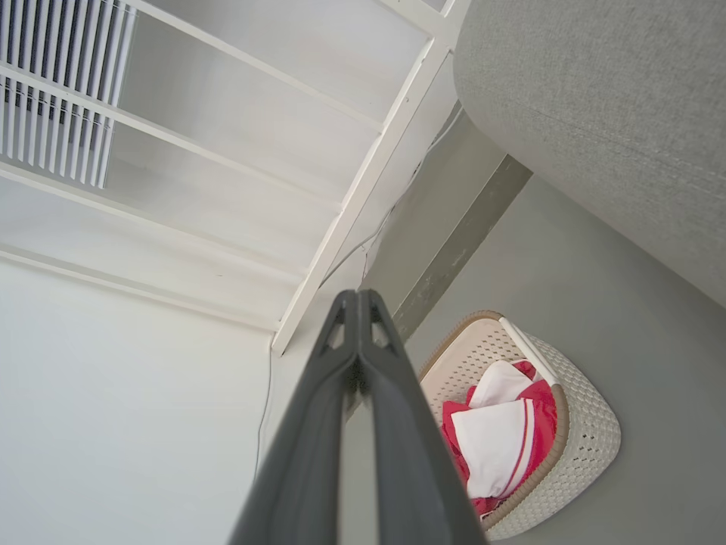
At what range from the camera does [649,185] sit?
0.645 feet

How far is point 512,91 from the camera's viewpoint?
30.8cm

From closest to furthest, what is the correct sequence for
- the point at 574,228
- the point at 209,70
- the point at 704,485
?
the point at 704,485 < the point at 574,228 < the point at 209,70

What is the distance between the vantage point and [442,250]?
30.20 inches

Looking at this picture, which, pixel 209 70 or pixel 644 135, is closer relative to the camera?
pixel 644 135

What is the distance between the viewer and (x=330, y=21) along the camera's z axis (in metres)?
0.843

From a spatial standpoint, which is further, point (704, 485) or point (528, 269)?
point (528, 269)

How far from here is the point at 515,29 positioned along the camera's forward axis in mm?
295

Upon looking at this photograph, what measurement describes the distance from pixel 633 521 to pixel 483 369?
238 mm

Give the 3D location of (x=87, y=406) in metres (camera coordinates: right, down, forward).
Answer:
(-0.634, 0.311, 0.810)

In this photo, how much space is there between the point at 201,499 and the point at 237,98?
1.005 m

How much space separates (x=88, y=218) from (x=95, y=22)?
0.457 m

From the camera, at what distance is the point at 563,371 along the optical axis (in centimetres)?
42.5

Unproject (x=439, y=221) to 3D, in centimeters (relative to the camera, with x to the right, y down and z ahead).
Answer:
(16.7, -11.0, 80.4)

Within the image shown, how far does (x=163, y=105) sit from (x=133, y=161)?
167 mm

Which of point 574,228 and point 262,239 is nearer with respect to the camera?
point 574,228

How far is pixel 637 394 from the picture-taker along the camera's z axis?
0.428 meters

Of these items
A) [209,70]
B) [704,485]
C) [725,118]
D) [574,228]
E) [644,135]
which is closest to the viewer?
[725,118]

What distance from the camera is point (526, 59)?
28.3 cm

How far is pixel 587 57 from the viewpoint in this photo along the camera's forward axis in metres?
0.222

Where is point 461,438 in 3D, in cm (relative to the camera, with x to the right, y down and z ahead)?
(14.3, 24.0, 53.7)

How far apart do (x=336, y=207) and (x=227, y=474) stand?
2.409ft

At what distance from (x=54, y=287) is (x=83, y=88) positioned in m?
0.460
